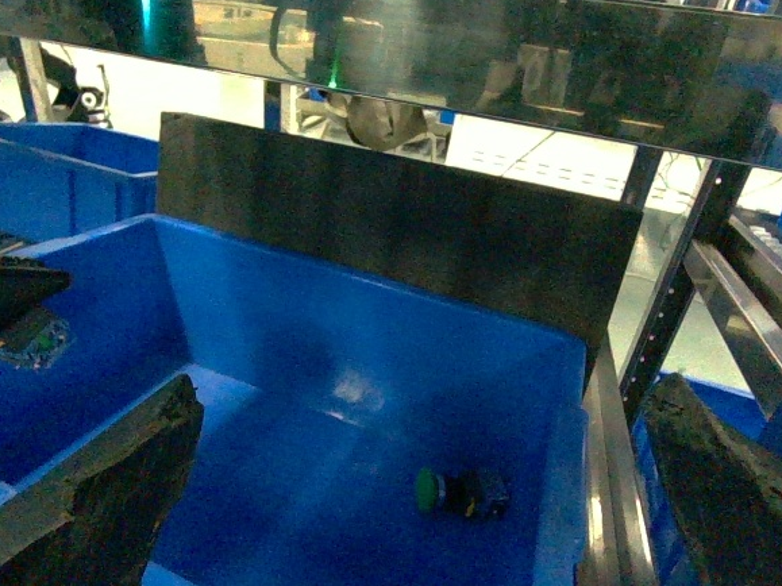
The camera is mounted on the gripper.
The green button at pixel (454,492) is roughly 4 cm across.
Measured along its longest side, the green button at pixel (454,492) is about 8 cm.
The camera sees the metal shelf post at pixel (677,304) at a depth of 86 cm.
